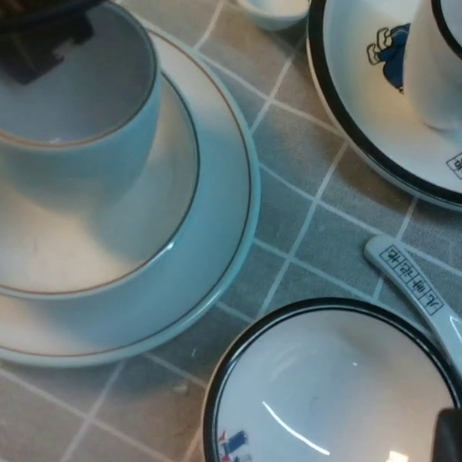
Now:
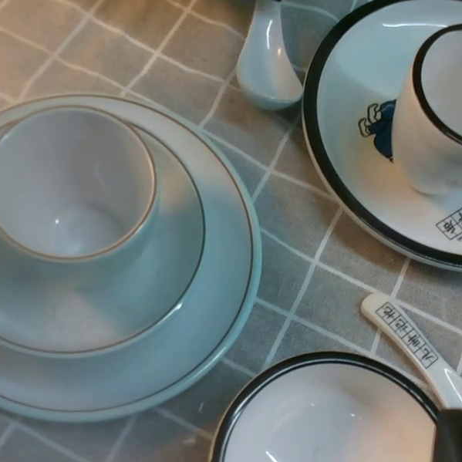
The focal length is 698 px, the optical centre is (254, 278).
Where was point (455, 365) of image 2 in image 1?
[460, 313]
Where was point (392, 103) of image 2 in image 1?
[404, 28]
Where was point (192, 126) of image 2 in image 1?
[186, 48]
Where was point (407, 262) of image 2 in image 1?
[414, 203]
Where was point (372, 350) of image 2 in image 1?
[374, 296]
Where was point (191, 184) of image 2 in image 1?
[185, 112]
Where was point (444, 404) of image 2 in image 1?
[450, 355]
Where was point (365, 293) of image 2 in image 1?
[369, 235]
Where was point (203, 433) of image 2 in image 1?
[195, 380]
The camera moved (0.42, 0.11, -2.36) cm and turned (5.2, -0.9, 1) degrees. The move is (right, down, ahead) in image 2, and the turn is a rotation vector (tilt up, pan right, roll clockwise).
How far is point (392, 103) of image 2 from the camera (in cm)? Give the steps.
Same point in image 1: (404, 28)
Lens distortion: small
Corrected for the turn = (404, 28) rotated by (-5.2, 0.9, -1) degrees = (407, 94)
Parallax in x = 407 - 392 = 15 px
Pixels from centre = 407 - 254 = 153 px
Depth = (focal length * move right - pixels from centre * move ahead) / parallax = (698 * 0.42 - 153 * (-2.36)) / 15 = (293.16 - (-361.08)) / 15 = 654.24 / 15 = 43.6 cm
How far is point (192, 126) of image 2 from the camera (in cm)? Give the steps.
Same point in image 1: (186, 48)
Lens distortion: small
Corrected for the turn = (186, 48) rotated by (-5.2, 0.9, -1) degrees = (195, 118)
Parallax in y = 118 - 126 = -8 px, too small to triangulate
Depth ≈ 39.8 cm
